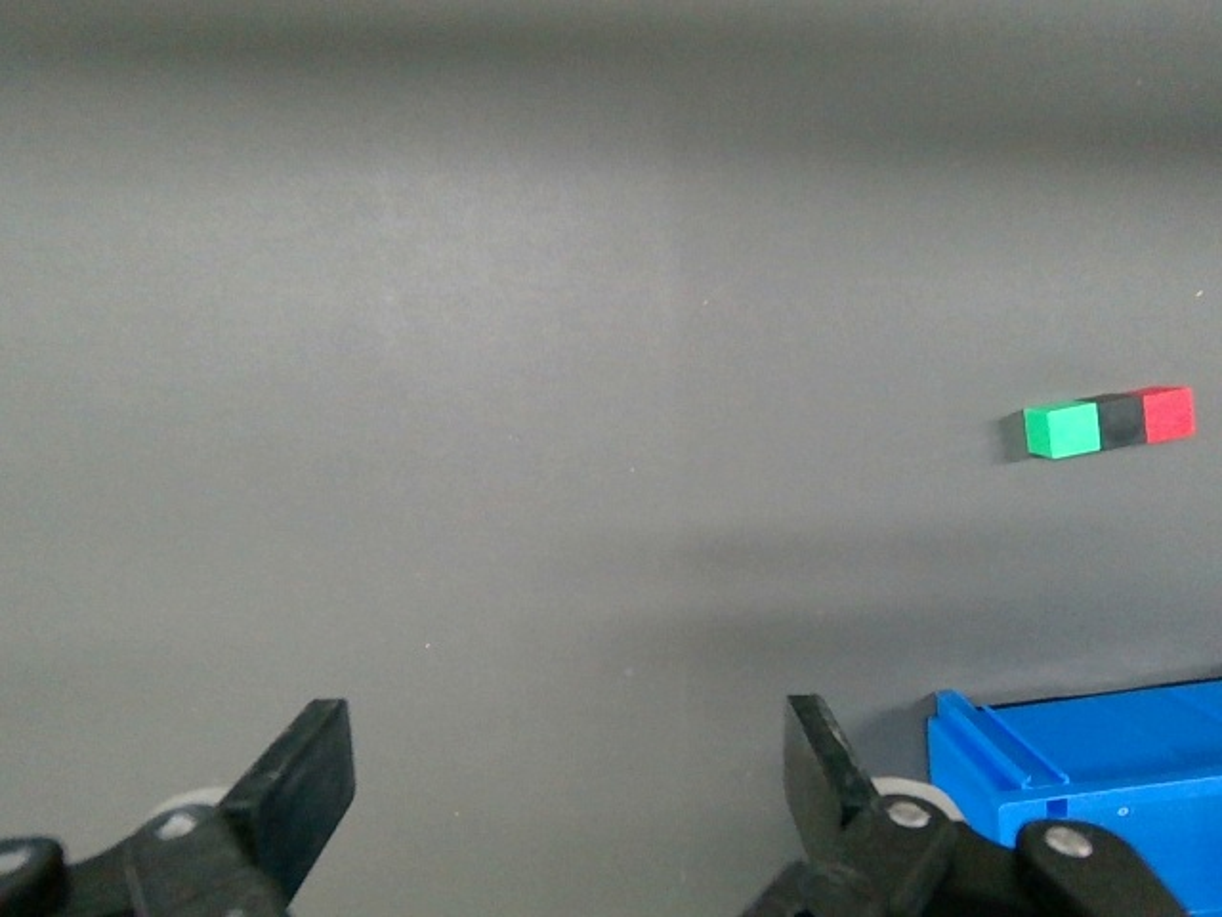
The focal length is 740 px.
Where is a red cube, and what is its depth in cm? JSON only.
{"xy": [1169, 402], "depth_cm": 52.7}
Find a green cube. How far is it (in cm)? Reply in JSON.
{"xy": [1062, 428], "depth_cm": 52.5}
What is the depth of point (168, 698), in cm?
58.5
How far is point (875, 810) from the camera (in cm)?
10.7
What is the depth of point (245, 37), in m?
0.518
